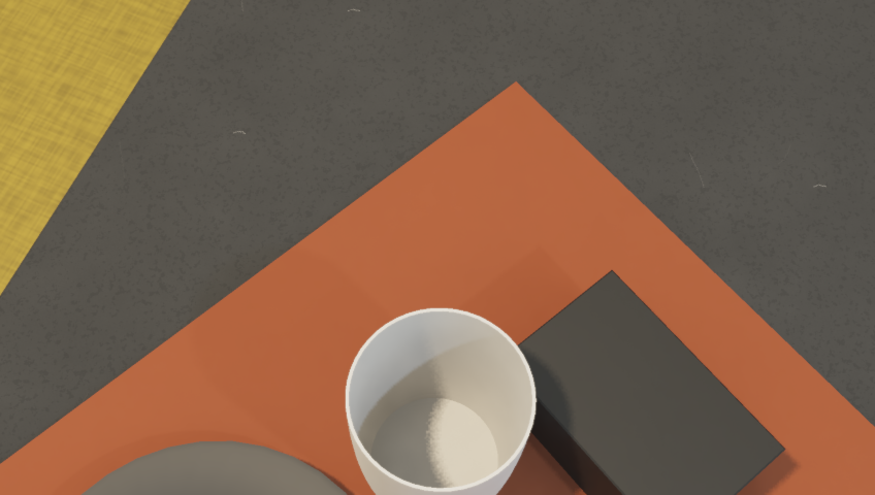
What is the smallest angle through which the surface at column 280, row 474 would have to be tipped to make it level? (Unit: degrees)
15

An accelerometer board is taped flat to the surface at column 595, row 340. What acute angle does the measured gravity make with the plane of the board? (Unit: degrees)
90

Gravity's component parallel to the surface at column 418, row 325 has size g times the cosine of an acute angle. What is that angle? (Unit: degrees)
0

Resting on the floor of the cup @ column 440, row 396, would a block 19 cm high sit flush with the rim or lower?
No

